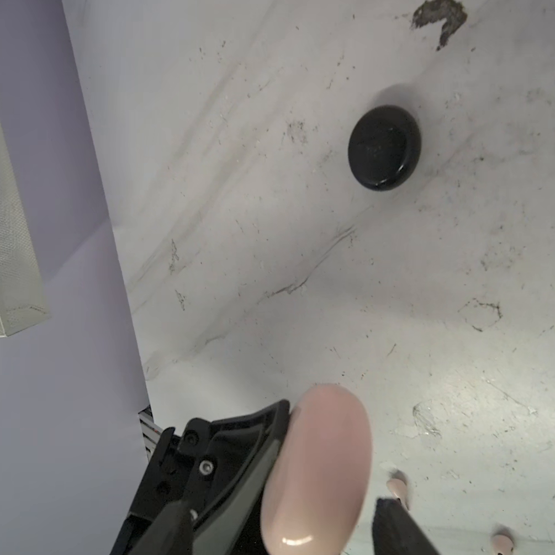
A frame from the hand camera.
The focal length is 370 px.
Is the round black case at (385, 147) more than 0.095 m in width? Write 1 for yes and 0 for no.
0
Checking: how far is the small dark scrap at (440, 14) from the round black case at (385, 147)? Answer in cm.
~7.2 cm
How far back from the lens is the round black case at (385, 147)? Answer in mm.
~237 mm
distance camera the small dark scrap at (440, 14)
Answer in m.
~0.216 m
